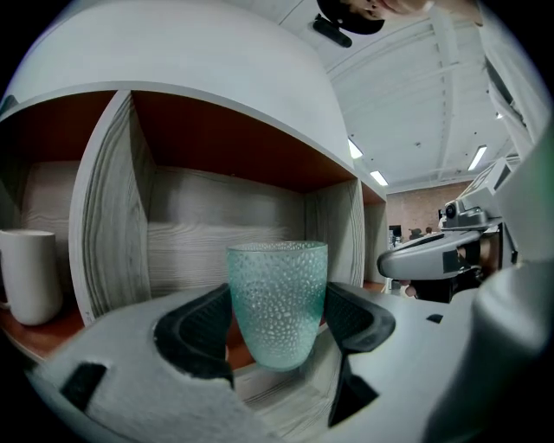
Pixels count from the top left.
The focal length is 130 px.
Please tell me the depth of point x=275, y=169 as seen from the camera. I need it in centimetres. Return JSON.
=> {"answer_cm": 18.7}
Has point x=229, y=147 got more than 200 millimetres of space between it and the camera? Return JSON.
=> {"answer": false}
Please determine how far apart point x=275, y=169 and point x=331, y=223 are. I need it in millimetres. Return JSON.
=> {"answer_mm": 148}
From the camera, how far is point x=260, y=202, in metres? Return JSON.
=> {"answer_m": 0.239}
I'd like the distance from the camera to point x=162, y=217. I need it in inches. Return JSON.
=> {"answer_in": 5.8}
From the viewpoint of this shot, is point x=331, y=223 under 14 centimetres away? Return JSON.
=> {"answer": false}
